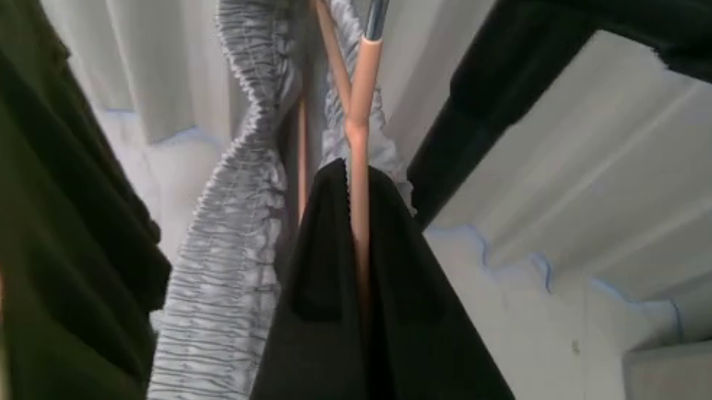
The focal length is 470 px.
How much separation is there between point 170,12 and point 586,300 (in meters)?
1.330

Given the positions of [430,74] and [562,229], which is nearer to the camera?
[430,74]

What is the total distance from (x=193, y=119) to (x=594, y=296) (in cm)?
125.1

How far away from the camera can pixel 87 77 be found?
3.931 ft

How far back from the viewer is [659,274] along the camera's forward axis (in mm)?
1278

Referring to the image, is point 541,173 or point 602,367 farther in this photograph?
point 602,367

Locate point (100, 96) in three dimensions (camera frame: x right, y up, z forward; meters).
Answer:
(-0.730, 0.296, 1.258)

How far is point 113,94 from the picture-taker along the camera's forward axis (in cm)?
125.0

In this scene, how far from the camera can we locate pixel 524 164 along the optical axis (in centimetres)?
108.3

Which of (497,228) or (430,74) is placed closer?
(430,74)

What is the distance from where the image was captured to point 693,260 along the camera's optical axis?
118.3cm

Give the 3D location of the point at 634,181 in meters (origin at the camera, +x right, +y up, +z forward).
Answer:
(0.545, 0.037, 0.975)

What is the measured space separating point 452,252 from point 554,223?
30.0 cm

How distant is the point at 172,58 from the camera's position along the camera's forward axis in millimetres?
1070

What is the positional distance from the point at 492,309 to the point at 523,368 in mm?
162

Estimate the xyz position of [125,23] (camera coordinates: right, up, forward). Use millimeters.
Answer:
(-501, 382, 957)

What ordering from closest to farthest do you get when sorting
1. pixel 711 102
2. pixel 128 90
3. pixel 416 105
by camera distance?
pixel 711 102
pixel 416 105
pixel 128 90

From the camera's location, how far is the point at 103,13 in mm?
1009

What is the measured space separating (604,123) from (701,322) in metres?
0.832

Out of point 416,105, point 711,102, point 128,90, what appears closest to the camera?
point 711,102

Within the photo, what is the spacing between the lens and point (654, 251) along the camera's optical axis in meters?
1.200

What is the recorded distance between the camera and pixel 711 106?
0.786 meters

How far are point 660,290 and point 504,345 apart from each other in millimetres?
453
